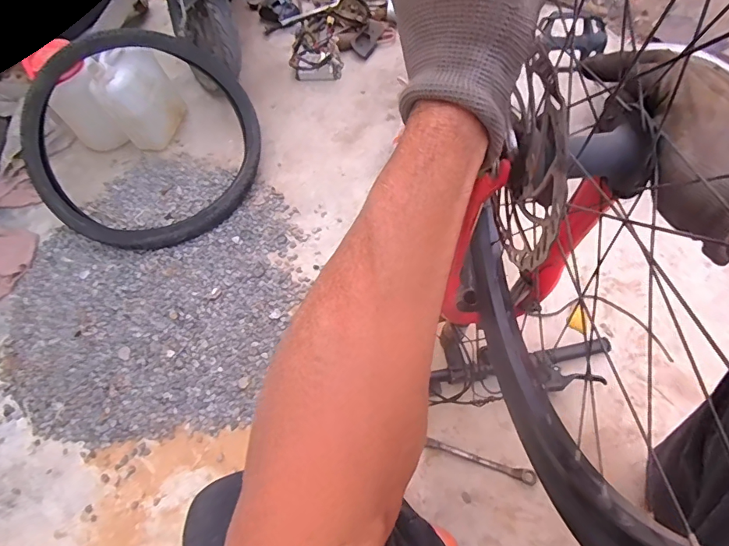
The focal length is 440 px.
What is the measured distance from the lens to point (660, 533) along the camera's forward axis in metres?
0.266

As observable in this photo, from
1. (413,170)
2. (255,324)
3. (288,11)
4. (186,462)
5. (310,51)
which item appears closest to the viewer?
(413,170)

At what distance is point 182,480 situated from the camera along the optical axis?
0.859 m

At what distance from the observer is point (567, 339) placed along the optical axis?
94.6cm

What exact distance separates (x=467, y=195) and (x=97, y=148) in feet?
4.634

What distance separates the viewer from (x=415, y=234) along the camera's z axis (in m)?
0.207

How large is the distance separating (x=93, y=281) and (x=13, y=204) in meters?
0.405

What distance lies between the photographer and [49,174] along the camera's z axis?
3.575ft

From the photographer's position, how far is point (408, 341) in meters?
0.211

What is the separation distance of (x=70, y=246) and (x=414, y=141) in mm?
1226

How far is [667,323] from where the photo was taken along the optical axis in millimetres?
898

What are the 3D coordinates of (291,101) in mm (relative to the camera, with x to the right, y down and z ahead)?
(-221, -518, 1338)

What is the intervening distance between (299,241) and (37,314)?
25.05 inches

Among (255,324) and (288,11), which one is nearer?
(255,324)

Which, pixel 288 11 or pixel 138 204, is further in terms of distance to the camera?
pixel 288 11

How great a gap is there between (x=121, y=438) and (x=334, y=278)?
2.998 feet

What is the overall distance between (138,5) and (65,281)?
3.616 ft

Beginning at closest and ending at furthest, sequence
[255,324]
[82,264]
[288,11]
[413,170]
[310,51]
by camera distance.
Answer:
[413,170] < [255,324] < [82,264] < [310,51] < [288,11]

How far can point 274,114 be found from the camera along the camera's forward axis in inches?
52.40

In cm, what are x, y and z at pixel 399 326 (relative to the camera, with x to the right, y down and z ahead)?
(1.7, 2.5, 20.8)

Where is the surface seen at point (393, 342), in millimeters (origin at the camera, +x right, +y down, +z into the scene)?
(13, 32, 206)

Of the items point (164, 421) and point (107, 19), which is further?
point (107, 19)

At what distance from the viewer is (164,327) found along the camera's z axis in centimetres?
101.1
